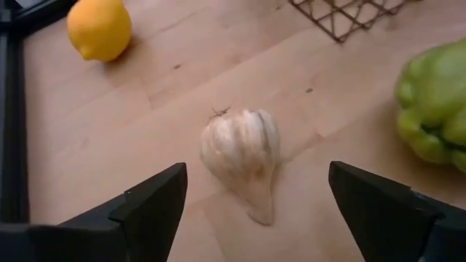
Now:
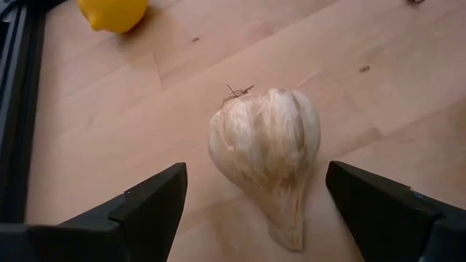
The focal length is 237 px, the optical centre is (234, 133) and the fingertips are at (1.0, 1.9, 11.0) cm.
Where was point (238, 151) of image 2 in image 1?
[223, 154]
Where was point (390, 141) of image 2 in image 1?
[329, 141]
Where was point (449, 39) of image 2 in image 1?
[363, 69]
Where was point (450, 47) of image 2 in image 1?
[364, 74]
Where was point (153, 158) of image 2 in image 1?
[150, 166]
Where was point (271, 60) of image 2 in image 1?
[241, 84]
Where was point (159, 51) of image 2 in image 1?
[145, 76]
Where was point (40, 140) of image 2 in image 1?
[35, 160]
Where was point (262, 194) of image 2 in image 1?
[241, 184]
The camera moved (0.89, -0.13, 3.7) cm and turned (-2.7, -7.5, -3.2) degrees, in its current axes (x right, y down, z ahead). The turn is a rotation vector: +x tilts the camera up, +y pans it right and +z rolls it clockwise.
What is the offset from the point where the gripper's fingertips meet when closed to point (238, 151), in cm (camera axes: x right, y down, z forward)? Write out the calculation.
Match in image 1: (223, 154)
Lens distortion: small
Without the rotation = (223, 154) rotated by (2.7, 7.5, 3.2) degrees = (253, 143)
Parallax in x = 253 − 238 = 15 px
Pixels from centre = 253 − 234 = 19 px
Depth = (focal length × move right − pixels from centre × move ahead) / parallax = (237 × 0.89 − 19 × 3.7) / 15 = (210.93 − 70.3) / 15 = 140.63 / 15 = 9.4 cm
Right of the camera = (x − centre x) × depth / focal length = (238 − 234) × 9.4 / 237 = 0.2 cm
Down from the camera = (y − centre y) × depth / focal length = (151 − 133) × 9.4 / 237 = 0.7 cm
From the fingertips = (right, down, depth) − fingertips = (0.2, 0.7, 9.4) − (1.0, 1.9, 11.0) = (-0.8, -1.2, -1.6) cm
Between the fingers? maybe
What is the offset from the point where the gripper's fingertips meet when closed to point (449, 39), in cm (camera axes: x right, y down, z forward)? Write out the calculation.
Match in image 1: (363, 69)
Lens distortion: small
Without the rotation = (363, 69) rotated by (2.7, 7.5, 3.2) degrees = (413, 60)
Parallax in x = 413 − 449 = -36 px
Pixels from centre = 413 − 234 = 179 px
Depth = (focal length × move right − pixels from centre × move ahead) / parallax = (237 × 0.89 − 179 × 3.7) / (-36) = (210.93 − 662.3) / (-36) = -451.37 / (-36) = 12.5 cm
Right of the camera ≈ 11.5 cm
Down from the camera ≈ -5.0 cm
From the fingertips = (right, down, depth) − fingertips = (11.5, -5.0, 12.5) − (1.0, 1.9, 11.0) = (10.5, -6.9, 1.5) cm
Between the fingers? no
